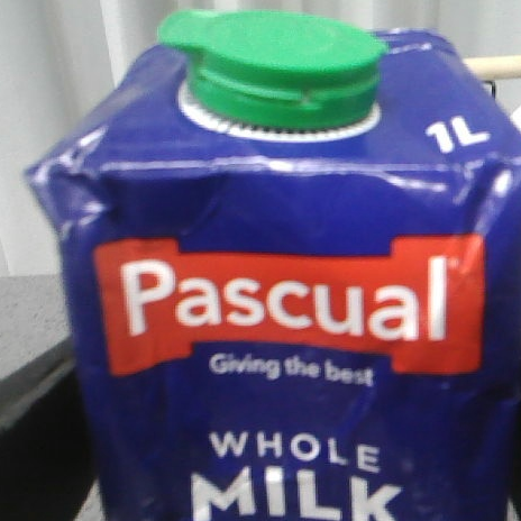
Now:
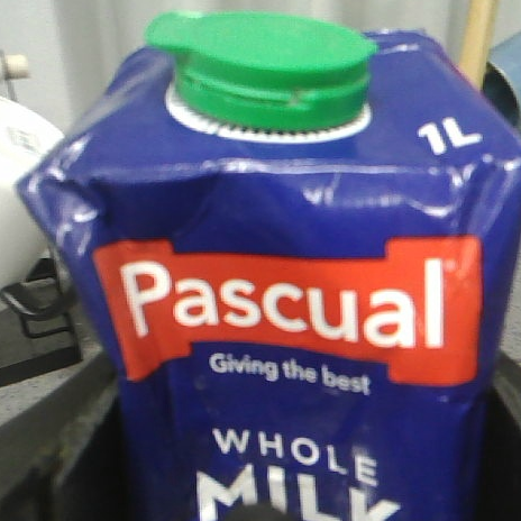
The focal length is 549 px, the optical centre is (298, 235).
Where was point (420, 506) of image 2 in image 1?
moved
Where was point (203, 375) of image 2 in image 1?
moved
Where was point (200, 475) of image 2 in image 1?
moved
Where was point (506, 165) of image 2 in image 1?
moved
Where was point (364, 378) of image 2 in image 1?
moved
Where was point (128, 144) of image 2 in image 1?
moved
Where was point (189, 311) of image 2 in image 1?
moved
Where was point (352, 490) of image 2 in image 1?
moved
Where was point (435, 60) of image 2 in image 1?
moved
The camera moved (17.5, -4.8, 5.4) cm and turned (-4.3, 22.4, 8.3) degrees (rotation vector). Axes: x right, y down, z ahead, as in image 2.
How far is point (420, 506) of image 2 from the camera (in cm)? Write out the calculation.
Match in image 1: it moved, so can't triangulate
Depth ≈ 8.2 cm
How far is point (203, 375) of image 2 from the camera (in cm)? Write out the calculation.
Match in image 1: it moved, so can't triangulate
Depth ≈ 7.6 cm
